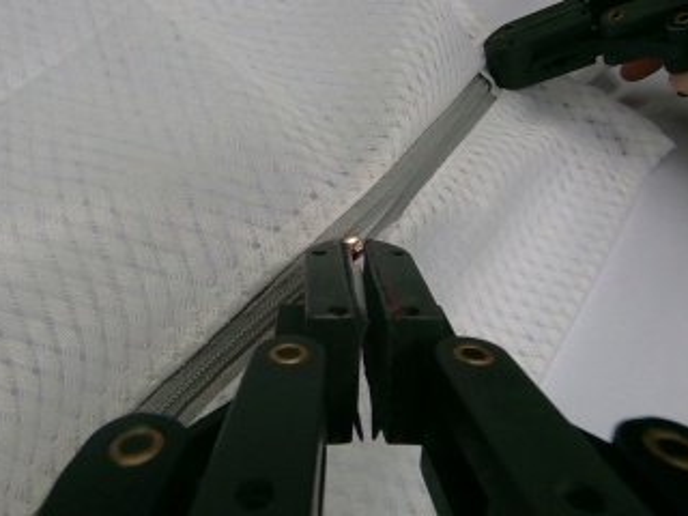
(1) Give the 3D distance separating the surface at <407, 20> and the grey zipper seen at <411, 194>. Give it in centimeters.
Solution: 8.9 cm.
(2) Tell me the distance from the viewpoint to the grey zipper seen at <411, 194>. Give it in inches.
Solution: 7.2 in.
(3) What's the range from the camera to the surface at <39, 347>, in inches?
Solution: 5.0 in.
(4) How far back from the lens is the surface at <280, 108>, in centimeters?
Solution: 17.9 cm.
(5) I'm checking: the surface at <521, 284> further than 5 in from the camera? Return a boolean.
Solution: True
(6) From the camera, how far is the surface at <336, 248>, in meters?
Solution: 0.107 m.
